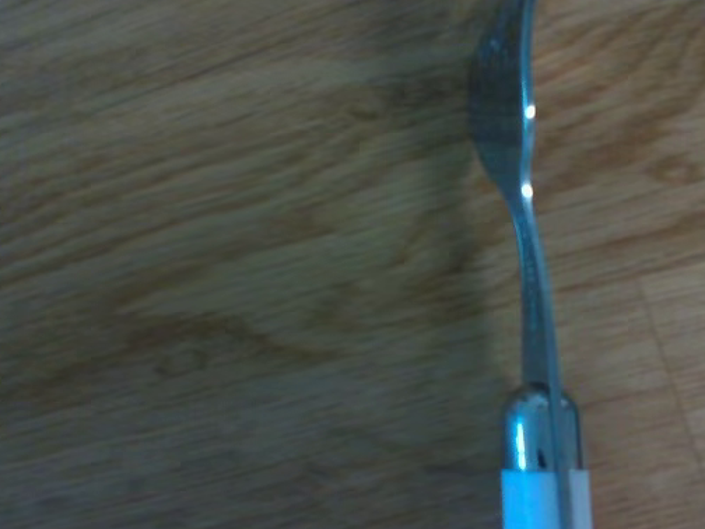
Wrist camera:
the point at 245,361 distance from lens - 15.8 centimeters
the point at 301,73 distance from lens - 17.0 centimeters
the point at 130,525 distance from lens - 15.2 centimeters
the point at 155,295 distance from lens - 16.1 centimeters
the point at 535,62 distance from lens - 17.0 centimeters
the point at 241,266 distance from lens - 16.2 centimeters
